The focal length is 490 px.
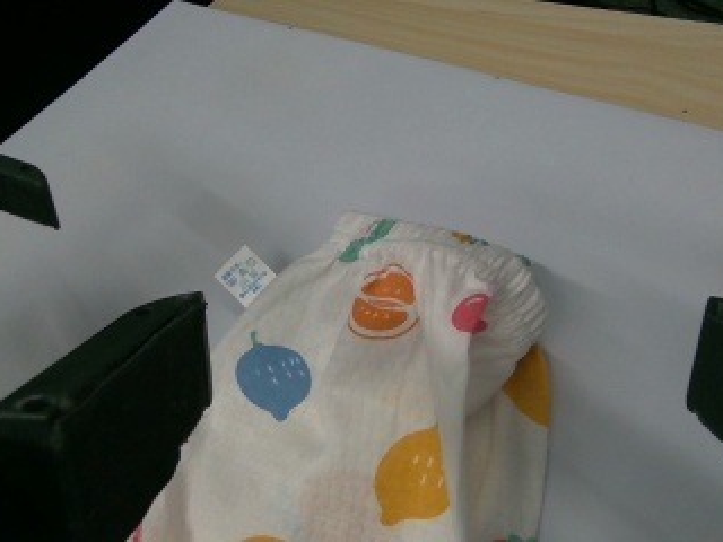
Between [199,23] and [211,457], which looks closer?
[211,457]

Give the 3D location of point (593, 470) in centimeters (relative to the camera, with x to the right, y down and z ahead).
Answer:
(7.5, 6.5, 15.3)

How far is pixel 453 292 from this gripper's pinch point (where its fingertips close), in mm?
42

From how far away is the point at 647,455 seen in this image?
0.149 meters

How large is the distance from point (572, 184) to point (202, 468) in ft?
0.645

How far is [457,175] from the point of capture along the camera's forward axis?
0.245 metres

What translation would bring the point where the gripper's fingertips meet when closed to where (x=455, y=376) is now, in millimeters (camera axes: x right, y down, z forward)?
(10, 24, 30)

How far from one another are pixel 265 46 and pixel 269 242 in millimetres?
212

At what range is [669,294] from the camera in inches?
6.79

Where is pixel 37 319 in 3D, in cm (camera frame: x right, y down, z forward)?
(-19.6, 2.9, 31.2)

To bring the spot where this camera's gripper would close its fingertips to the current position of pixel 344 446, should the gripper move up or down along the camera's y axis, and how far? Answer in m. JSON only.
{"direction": "down", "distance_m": 0.052}

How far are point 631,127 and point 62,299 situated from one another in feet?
1.095

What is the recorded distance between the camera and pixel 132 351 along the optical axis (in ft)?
0.225

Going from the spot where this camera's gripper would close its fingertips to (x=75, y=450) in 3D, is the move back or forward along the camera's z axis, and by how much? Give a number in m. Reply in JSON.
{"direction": "back", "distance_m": 0.054}

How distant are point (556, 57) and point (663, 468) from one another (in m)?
0.251

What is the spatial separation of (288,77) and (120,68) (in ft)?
0.734

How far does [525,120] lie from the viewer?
0.248 metres

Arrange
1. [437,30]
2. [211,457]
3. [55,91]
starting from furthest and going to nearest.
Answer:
[55,91]
[437,30]
[211,457]

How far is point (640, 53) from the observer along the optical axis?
27.5 centimetres

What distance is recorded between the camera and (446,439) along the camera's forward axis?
140 mm

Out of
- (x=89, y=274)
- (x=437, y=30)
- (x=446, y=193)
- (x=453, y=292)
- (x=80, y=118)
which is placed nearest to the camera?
(x=453, y=292)

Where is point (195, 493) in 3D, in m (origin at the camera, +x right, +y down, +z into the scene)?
(-0.063, 0.086, 0.193)

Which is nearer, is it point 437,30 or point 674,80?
point 674,80

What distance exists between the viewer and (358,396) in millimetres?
172

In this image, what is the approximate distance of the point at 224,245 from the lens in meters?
0.281

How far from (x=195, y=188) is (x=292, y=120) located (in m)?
0.077

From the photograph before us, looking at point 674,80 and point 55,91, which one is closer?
point 674,80
